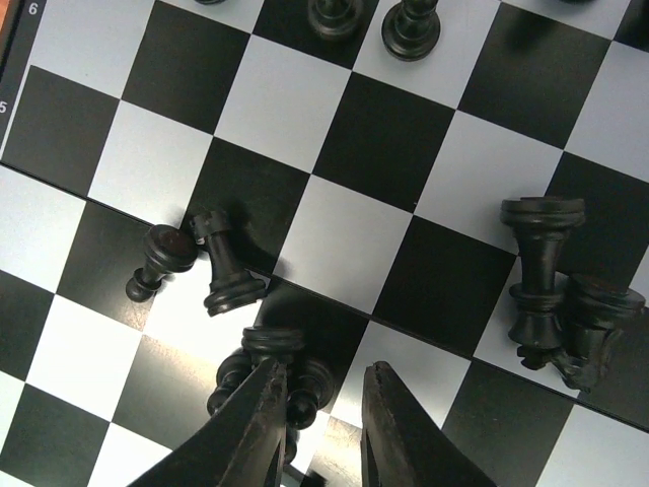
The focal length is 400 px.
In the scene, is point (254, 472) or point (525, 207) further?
point (525, 207)

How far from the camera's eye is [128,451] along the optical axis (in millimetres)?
126

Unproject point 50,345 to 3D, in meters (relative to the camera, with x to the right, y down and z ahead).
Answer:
(-0.089, 0.034, 0.127)

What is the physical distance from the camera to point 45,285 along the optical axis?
126mm

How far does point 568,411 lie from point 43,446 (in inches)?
6.47

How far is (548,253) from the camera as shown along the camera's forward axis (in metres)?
0.098

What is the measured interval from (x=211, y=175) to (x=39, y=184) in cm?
5.7

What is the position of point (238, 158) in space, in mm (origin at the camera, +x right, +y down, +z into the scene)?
(-25, -24, 117)

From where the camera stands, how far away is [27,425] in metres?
0.129

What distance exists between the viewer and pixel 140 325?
0.123 metres

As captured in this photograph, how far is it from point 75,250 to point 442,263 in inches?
4.44

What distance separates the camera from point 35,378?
128mm

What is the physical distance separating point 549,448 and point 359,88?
4.63 inches

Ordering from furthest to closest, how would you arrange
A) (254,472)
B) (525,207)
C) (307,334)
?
1. (307,334)
2. (525,207)
3. (254,472)

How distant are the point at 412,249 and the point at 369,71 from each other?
0.171 ft

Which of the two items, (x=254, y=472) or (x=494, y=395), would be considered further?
(x=494, y=395)

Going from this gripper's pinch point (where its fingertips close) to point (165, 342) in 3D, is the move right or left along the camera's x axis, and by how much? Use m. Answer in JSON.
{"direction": "left", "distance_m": 0.051}

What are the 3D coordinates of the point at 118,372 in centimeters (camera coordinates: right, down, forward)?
(-6.5, 4.2, 12.5)

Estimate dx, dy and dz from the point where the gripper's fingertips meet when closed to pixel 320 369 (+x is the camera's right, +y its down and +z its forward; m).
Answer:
(-0.002, 0.004, 0.018)

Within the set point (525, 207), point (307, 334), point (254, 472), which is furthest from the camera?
point (307, 334)

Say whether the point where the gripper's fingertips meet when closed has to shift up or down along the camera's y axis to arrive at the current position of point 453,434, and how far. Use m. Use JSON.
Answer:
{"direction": "down", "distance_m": 0.024}

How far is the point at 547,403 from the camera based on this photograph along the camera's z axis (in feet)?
0.371

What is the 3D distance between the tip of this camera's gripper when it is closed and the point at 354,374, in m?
0.024

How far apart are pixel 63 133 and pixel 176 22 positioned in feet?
0.161

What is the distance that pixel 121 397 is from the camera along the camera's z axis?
125 millimetres

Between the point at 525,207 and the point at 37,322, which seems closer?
the point at 525,207

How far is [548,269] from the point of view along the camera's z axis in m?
0.099
